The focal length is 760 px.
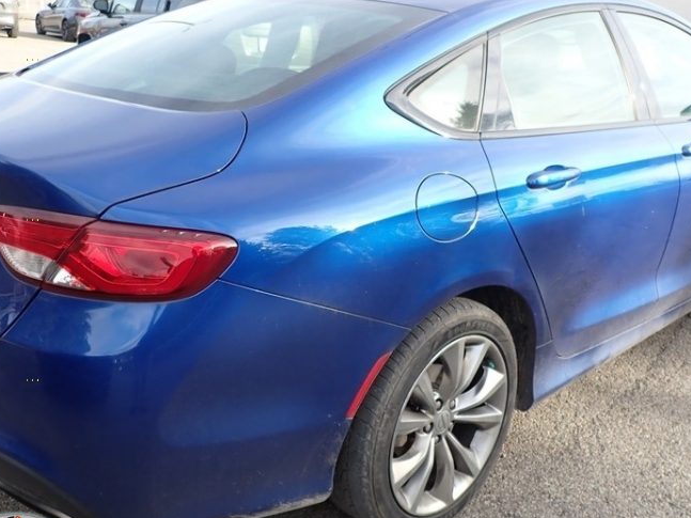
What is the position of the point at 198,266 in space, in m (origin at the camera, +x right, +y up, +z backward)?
(-0.32, -0.02, -1.65)

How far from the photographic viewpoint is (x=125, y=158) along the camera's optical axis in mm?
1757

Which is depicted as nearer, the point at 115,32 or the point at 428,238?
the point at 428,238

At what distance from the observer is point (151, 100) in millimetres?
2113

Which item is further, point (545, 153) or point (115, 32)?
point (115, 32)

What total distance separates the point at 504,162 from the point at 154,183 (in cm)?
112

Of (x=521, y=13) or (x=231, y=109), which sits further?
(x=521, y=13)

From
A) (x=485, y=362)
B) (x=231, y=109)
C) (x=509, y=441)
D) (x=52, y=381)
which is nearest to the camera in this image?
(x=52, y=381)

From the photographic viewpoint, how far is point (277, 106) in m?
1.99

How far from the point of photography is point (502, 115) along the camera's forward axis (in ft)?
8.05

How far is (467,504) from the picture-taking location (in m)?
2.49

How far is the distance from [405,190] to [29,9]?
43327 mm

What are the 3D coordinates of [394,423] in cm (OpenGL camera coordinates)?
(13, -45, -210)

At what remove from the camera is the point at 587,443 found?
295cm

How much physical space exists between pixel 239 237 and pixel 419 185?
1.91 feet

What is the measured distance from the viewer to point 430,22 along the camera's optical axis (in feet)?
7.88

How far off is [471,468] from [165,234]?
1.32m

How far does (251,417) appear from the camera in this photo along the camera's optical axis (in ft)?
5.92

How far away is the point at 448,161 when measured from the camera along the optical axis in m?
2.17

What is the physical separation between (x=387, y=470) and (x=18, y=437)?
38.2 inches

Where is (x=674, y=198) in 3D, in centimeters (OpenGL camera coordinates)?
(131, 24, -307)

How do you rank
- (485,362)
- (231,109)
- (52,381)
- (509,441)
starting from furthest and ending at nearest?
(509,441), (485,362), (231,109), (52,381)

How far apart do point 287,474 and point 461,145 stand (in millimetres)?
1050
